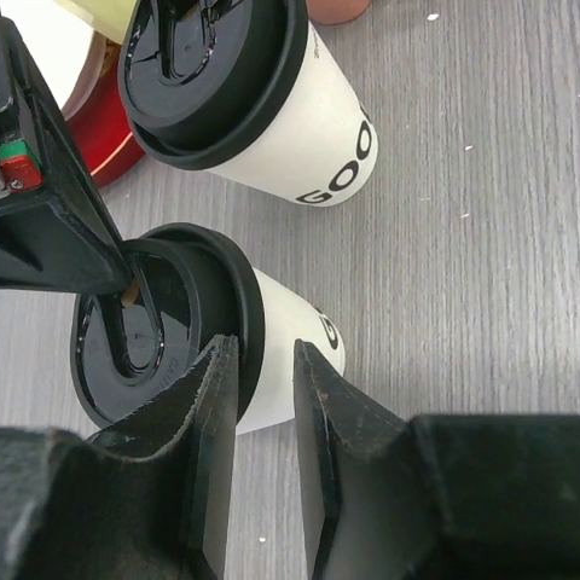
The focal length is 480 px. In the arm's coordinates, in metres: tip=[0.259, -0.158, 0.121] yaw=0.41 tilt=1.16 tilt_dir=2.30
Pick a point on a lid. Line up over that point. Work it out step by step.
Lid: pixel (201, 57)
Where the gripper would land: (398, 359)
Error right in the image ≈ -0.022 m
Error up in the image ≈ 0.107 m
Image right, in the arm's axes = (cos(yaw), sin(yaw)) = (cos(0.41), sin(0.41)) = (0.917, 0.399)
Image up, in the arm's axes = (-sin(yaw), cos(yaw)) = (-0.399, 0.917)
Move = error right × image right + error up × image up = -0.022 × (0.917, 0.399) + 0.107 × (-0.399, 0.917) = (-0.063, 0.089) m
Target = tip + move = (0.259, -0.158) + (-0.063, 0.089) = (0.196, -0.069) m
Length of the move = √((-0.063)² + 0.089²) = 0.109 m
Lined up to begin with (within 0.02 m)? 0.109 ≥ 0.02, so no
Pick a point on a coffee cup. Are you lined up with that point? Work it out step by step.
Coffee cup: pixel (239, 96)
Where the gripper would land: (398, 359)
Error right in the image ≈ -0.009 m
Error up in the image ≈ 0.090 m
Image right, in the arm's axes = (cos(yaw), sin(yaw)) = (cos(0.41), sin(0.41)) = (0.917, 0.399)
Image up, in the arm's axes = (-sin(yaw), cos(yaw)) = (-0.399, 0.917)
Move = error right × image right + error up × image up = -0.009 × (0.917, 0.399) + 0.090 × (-0.399, 0.917) = (-0.044, 0.079) m
Target = tip + move = (0.259, -0.158) + (-0.044, 0.079) = (0.215, -0.079) m
Length of the move = √((-0.044)² + 0.079²) = 0.090 m
Lined up (within 0.02 m)? 0.090 ≥ 0.02, so no
